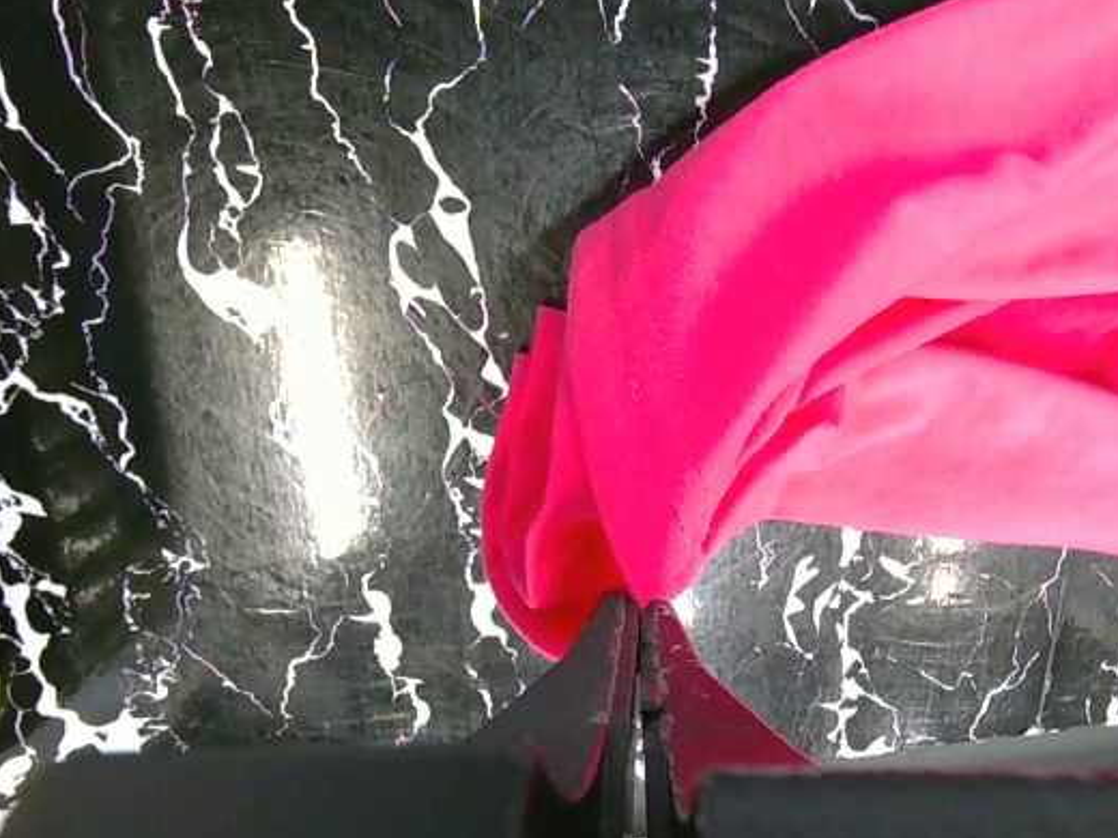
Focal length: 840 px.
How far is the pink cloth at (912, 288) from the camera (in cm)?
24.3
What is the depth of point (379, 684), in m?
0.275
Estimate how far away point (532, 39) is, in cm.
22.0
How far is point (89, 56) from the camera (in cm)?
20.5
